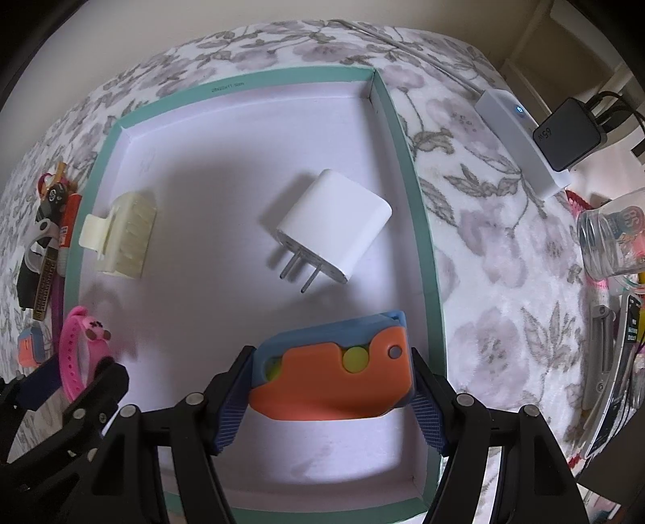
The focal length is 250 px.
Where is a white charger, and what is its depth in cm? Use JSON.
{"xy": [335, 230], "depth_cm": 10.9}
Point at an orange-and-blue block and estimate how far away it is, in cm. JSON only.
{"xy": [335, 375], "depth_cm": 8.7}
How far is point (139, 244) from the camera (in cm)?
12.3
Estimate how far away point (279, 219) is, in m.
0.138
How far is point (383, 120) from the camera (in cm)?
14.1
